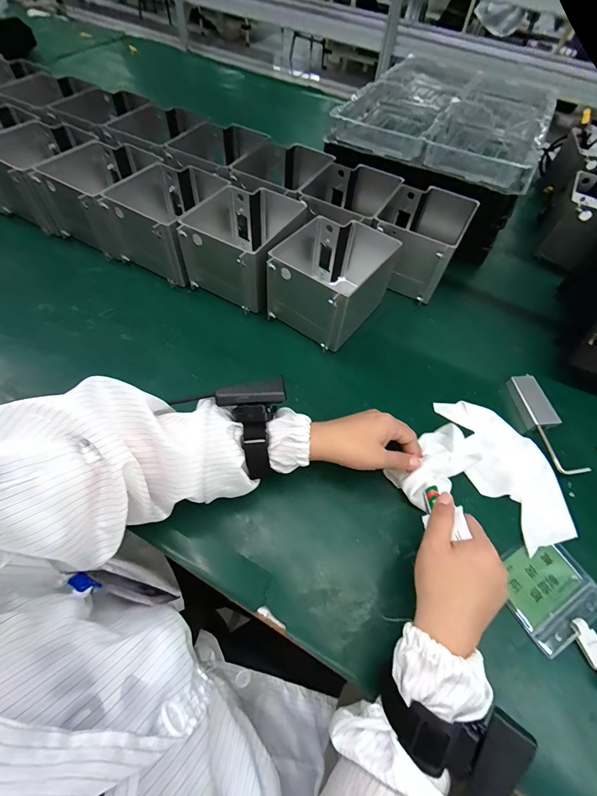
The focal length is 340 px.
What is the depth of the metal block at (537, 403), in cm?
46.7
